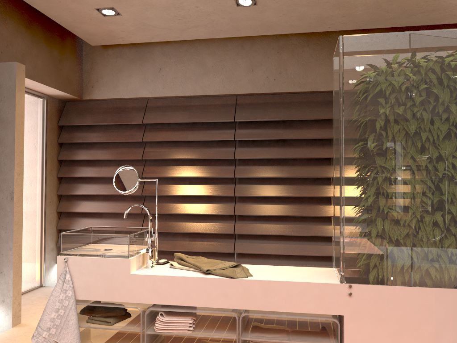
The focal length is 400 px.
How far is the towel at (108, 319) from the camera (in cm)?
224.5
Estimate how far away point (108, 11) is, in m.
3.260
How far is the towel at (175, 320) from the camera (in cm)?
214.6
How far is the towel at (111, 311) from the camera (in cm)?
229.4
